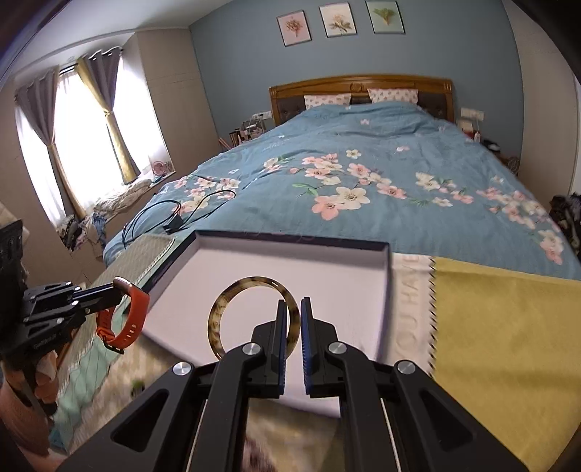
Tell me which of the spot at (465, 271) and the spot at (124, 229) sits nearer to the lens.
The spot at (465, 271).
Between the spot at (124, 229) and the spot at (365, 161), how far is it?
Approx. 109.8 centimetres.
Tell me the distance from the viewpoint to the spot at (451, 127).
Approx. 113.4 centimetres.
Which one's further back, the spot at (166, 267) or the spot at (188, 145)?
The spot at (188, 145).
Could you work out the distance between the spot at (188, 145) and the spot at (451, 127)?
Approx. 265.9 centimetres.
